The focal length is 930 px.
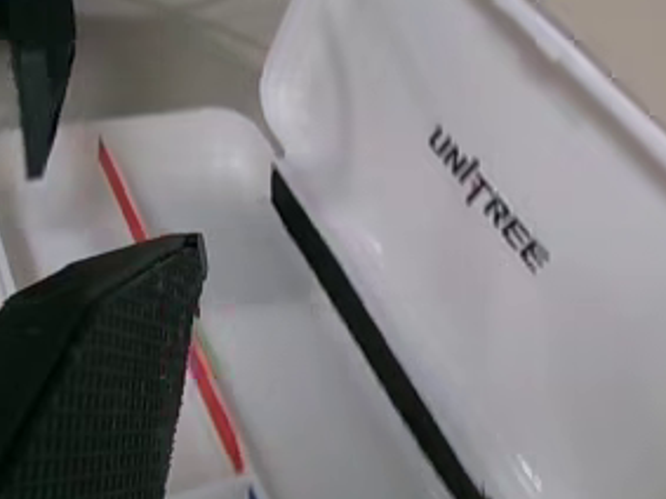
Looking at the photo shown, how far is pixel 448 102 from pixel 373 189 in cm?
4.2

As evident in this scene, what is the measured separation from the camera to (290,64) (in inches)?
12.06

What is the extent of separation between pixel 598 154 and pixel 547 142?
0.67 inches

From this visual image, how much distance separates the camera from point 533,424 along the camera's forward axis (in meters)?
0.215

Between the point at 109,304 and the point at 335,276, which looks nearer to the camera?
the point at 109,304

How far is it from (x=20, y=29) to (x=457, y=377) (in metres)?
0.145

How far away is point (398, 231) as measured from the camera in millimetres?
263

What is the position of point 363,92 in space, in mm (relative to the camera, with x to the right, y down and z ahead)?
(9, -47, 277)

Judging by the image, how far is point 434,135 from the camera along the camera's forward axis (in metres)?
0.247

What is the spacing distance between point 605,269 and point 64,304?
140mm

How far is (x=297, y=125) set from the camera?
30.6cm

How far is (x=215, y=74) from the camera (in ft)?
1.210

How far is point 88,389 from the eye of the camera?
0.075 metres

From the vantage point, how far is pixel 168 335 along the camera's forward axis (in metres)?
0.096

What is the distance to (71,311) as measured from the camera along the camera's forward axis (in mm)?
78

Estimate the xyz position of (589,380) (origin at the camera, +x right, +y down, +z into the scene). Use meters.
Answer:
(0.055, 0.028, 0.200)

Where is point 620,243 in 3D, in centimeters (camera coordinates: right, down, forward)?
(6.0, -0.1, 19.2)

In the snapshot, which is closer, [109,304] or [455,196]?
[109,304]

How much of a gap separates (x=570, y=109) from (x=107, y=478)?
0.502ft

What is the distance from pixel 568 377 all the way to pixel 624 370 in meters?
0.017

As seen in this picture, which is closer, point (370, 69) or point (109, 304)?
point (109, 304)
